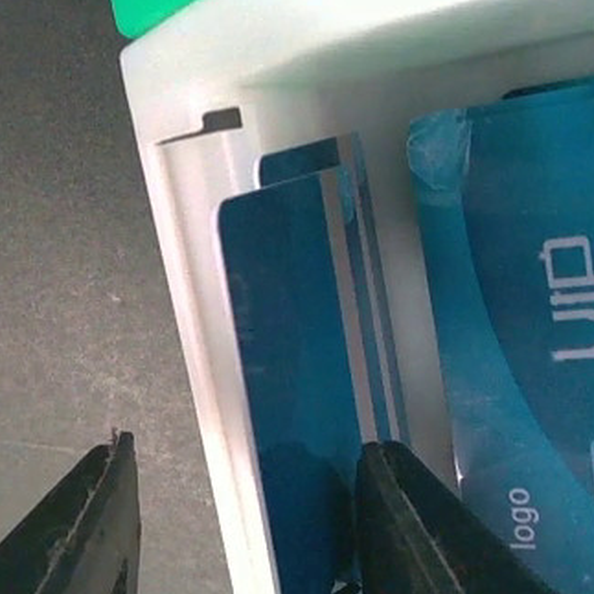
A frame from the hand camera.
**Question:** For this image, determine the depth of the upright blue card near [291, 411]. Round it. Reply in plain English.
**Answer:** It's roughly 9 centimeters from the lens.

